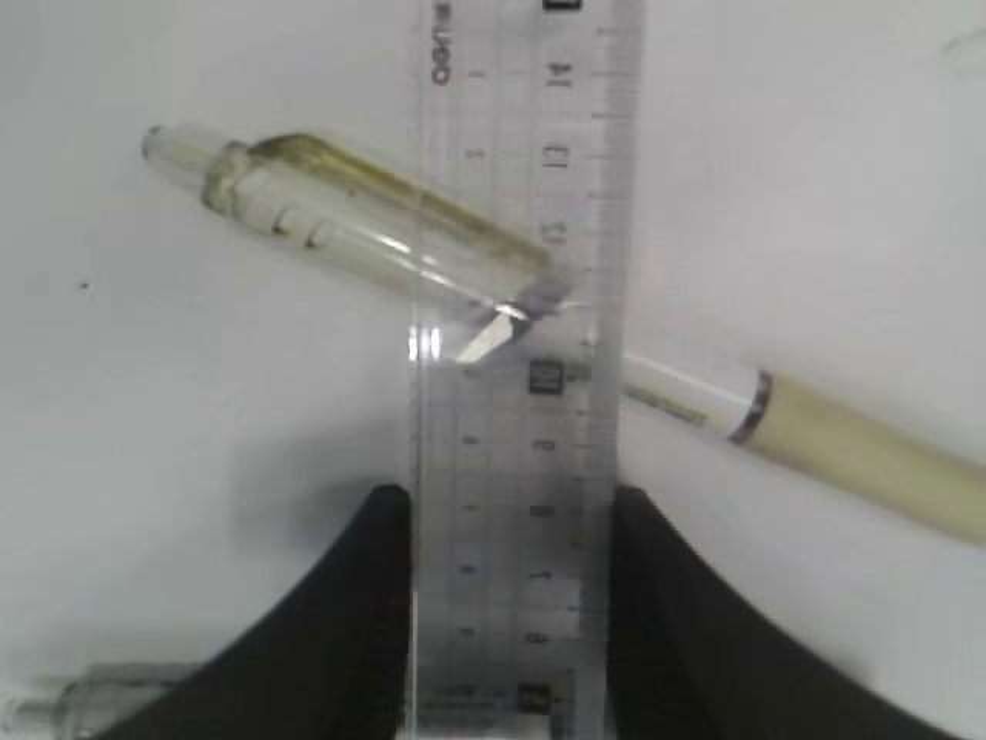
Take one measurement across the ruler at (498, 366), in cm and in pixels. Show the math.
Physical size ≈ 3.1 cm
Opposite edges: (415, 362), (618, 374)
Size in pixels = √((618 − 415)² + (374 − 362)²) = 203 px
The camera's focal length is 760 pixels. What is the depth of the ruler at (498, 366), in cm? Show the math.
Depth = focal length × physical size ÷ size in pixels = 760 × 3.1 ÷ 203 = 11.6 cm
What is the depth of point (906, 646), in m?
0.12
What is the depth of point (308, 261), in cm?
11.8
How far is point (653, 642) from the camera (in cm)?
9.0
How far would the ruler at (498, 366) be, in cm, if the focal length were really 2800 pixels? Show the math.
Depth = focal length × physical size ÷ size in pixels = 2800 × 3.1 ÷ 203 = 42.8 cm
